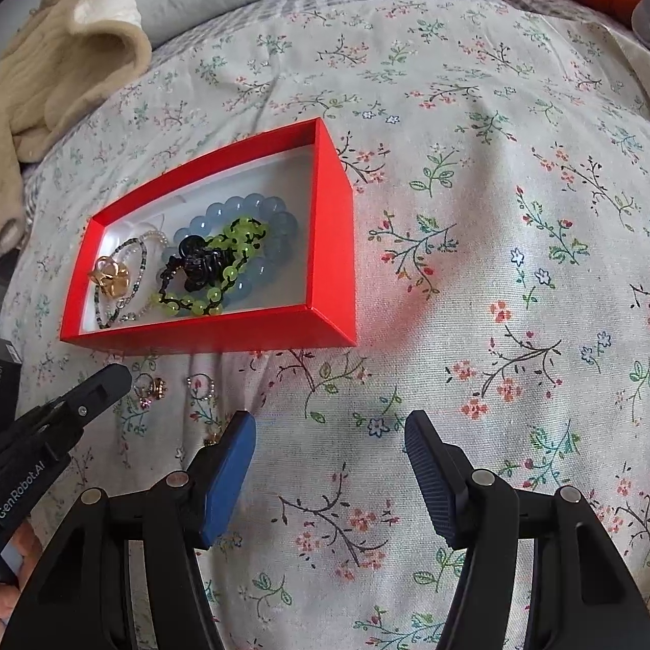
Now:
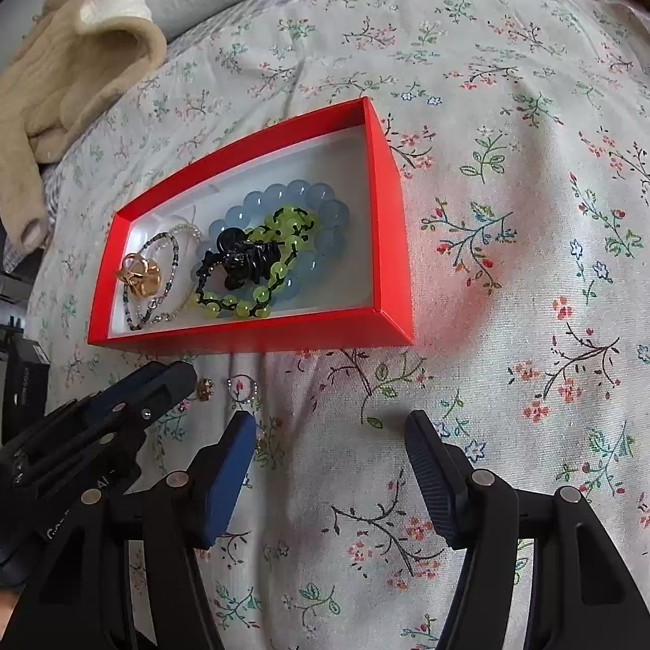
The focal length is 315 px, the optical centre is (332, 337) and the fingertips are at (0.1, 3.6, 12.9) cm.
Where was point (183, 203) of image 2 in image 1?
[153, 212]
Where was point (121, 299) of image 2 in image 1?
[92, 300]
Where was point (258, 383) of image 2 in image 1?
[215, 381]
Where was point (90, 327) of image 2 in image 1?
[62, 326]
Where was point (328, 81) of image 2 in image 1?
[297, 98]
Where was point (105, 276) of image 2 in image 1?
[79, 277]
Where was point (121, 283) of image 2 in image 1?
[93, 283]
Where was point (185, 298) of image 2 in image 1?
[150, 299]
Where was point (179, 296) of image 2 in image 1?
[145, 297]
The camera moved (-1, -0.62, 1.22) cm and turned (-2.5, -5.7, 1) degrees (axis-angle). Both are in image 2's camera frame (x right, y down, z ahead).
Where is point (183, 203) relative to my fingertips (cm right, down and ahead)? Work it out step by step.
In image 1: (153, 212)
Lens distortion: too large to triangulate
Depth ≈ 15.7 cm
Right of the camera ≈ -8.7 cm
Down from the camera ≈ -7.8 cm
From the fingertips = (right, down, depth) − fingertips = (-8.7, -7.8, 15.7) − (0.1, 3.6, 12.9) = (-8.8, -11.4, 2.8) cm
Would the fingertips close on that exact spot? no
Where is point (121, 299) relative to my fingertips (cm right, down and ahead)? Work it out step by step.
In image 1: (92, 300)
Lens distortion: too large to triangulate
Depth ≈ 16.3 cm
Right of the camera ≈ -13.2 cm
Down from the camera ≈ -2.4 cm
From the fingertips = (right, down, depth) − fingertips = (-13.2, -2.4, 16.3) − (0.1, 3.6, 12.9) = (-13.3, -6.0, 3.4) cm
Would the fingertips close on that exact spot? no
